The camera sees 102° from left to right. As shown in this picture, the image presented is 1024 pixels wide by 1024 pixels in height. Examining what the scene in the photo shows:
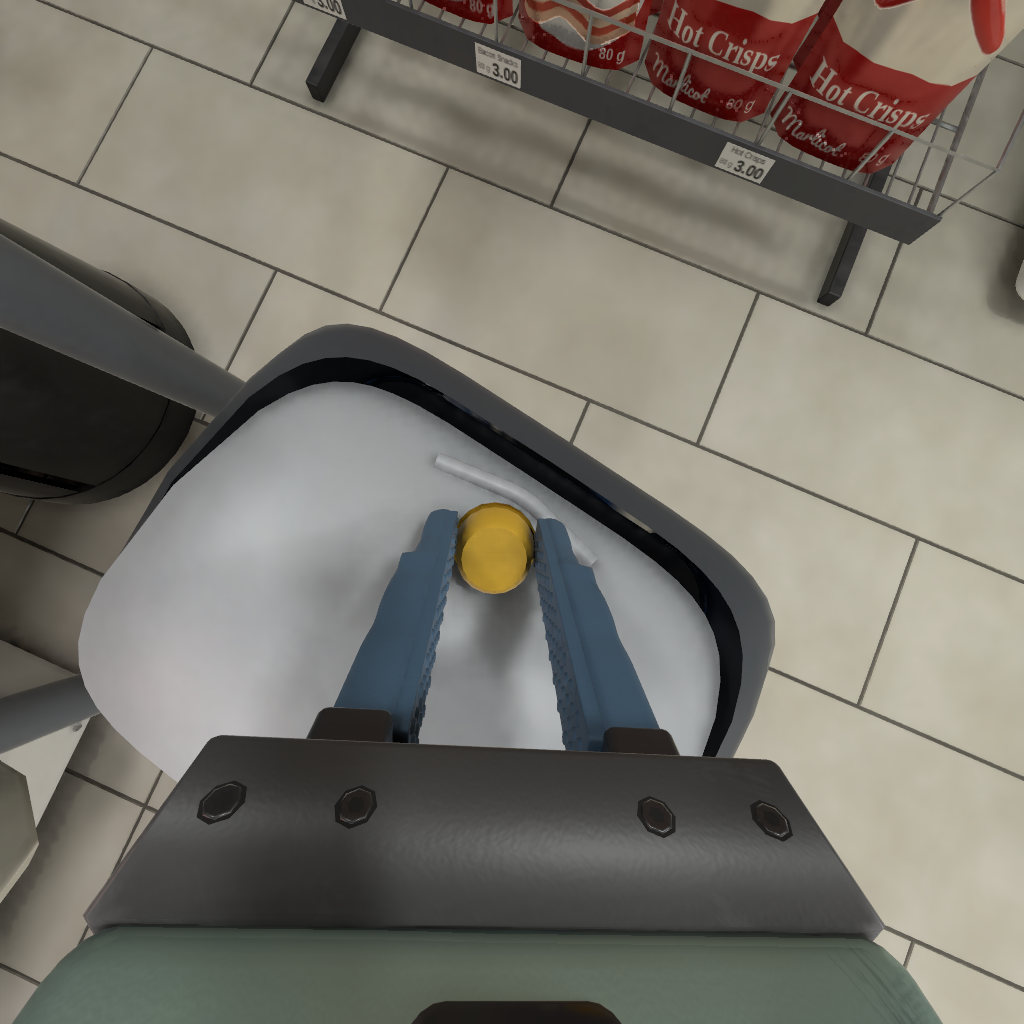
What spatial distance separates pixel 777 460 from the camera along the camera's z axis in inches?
27.71

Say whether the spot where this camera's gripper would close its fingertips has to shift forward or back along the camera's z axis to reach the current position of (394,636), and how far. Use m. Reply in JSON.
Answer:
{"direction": "back", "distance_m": 0.077}

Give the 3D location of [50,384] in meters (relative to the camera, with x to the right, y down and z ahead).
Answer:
(-0.580, -0.160, 0.517)

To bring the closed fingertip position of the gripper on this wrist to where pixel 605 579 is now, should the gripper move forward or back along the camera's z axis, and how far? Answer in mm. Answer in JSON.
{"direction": "forward", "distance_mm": 26}

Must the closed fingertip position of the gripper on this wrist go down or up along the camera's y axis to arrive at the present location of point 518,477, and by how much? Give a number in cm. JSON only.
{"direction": "up", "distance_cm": 2.7}

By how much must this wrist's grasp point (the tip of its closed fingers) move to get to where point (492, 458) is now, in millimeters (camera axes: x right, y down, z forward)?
(-4, -37, 52)

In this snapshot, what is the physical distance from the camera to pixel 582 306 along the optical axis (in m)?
0.725

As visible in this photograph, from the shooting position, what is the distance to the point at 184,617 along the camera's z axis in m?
0.161

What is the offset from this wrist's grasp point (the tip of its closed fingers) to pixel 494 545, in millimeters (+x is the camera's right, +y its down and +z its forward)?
(0, 4, -18)

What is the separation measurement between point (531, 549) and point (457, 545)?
0.092 feet

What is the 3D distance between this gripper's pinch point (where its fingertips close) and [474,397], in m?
0.088

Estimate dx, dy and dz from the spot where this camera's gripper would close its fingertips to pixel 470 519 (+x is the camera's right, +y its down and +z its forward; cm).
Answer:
(-1.0, -0.6, -0.6)

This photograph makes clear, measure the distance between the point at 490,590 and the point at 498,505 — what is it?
0.119ft

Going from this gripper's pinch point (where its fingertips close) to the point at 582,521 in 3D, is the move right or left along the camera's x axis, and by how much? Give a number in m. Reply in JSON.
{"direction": "right", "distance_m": 0.043}

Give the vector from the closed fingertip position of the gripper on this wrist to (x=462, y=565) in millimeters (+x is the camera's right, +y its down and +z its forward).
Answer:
(-12, 11, -17)

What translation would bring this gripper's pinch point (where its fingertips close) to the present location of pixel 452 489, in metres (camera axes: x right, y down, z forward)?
(-0.022, -0.019, 0.026)

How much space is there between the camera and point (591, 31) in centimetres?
50.6

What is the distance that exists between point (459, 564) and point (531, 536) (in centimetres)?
3.2

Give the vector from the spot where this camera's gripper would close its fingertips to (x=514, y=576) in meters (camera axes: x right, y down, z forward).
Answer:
(0.007, 0.015, -0.016)

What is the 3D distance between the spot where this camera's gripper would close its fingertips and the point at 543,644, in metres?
0.050
